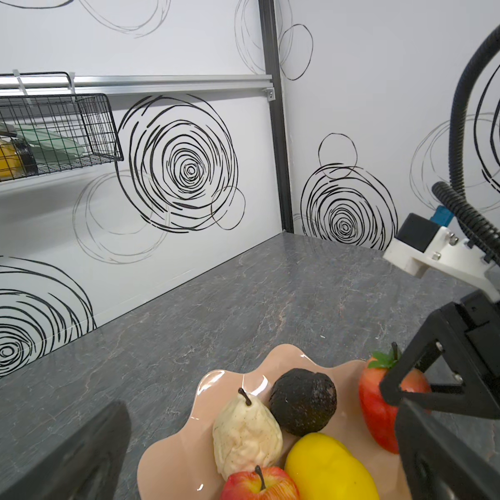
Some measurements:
- Which side of the yellow lemon do I put my fingers on to slide it farther from the gripper, left or right, in the camera view?
= left
- If you faced the camera, which of your ears, right or left, would be nearer to the yellow lemon?
= left
